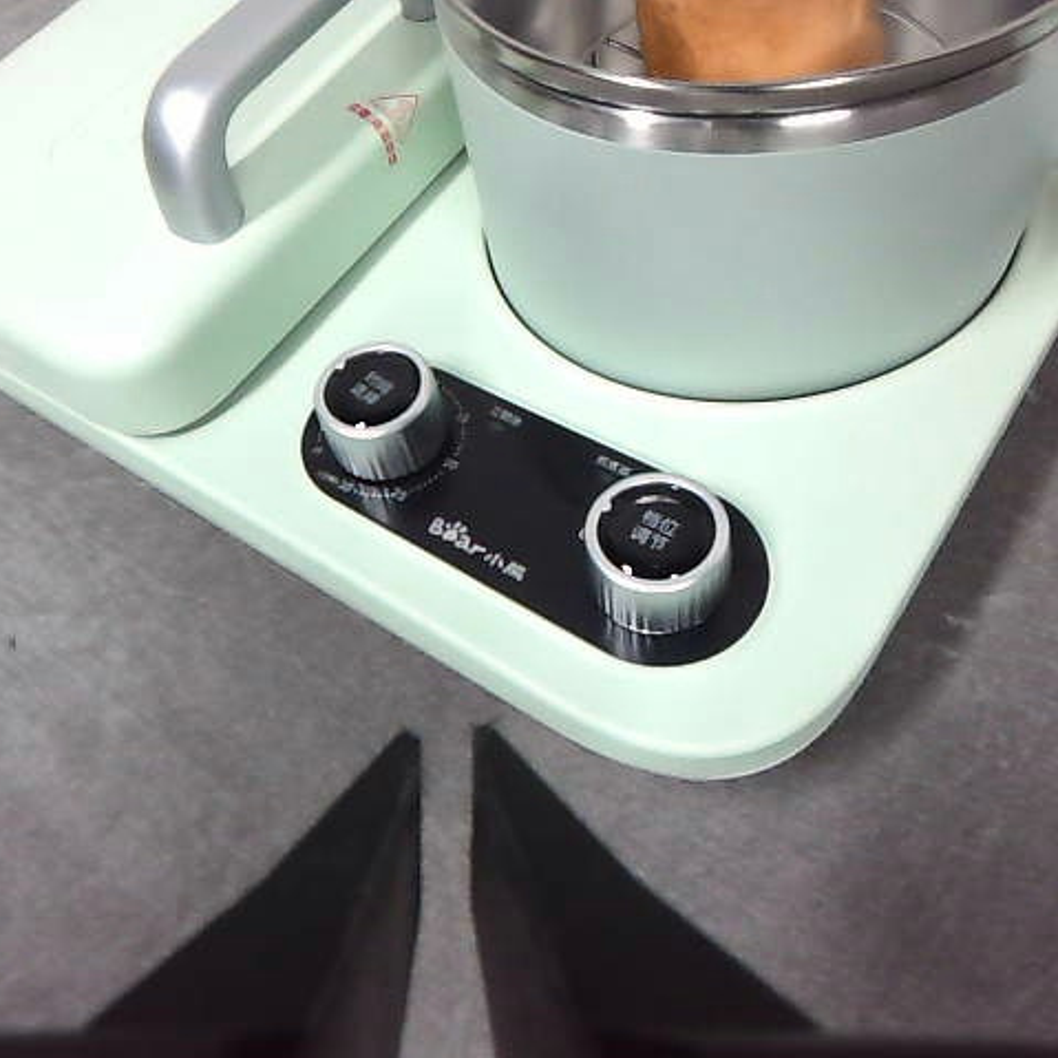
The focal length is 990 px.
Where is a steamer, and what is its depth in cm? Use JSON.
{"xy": [778, 241], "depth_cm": 21.7}
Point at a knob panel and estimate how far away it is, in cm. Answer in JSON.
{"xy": [535, 506], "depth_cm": 25.6}
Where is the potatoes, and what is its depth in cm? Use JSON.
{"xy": [756, 32], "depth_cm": 22.0}
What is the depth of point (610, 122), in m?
0.21
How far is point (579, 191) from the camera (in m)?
0.23
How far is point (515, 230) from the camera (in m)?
0.26
